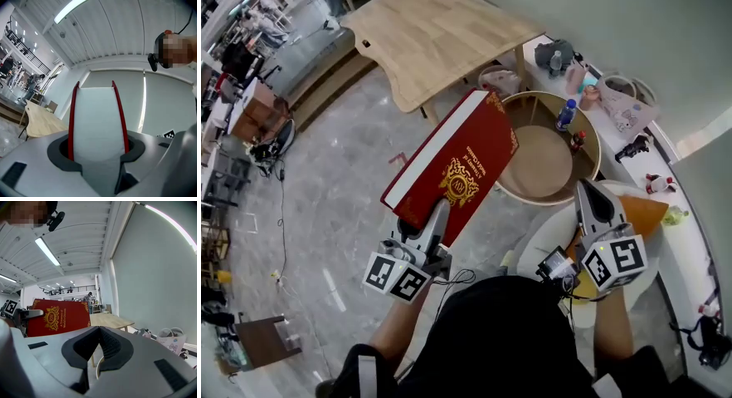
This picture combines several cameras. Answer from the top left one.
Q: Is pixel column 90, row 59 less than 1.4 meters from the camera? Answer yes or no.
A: no
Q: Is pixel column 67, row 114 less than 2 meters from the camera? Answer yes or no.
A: yes
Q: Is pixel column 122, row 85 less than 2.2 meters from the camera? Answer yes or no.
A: yes
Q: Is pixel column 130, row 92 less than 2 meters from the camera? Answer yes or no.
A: yes
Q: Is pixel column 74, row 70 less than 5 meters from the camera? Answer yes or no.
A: yes
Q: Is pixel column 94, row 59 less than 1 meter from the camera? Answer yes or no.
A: no
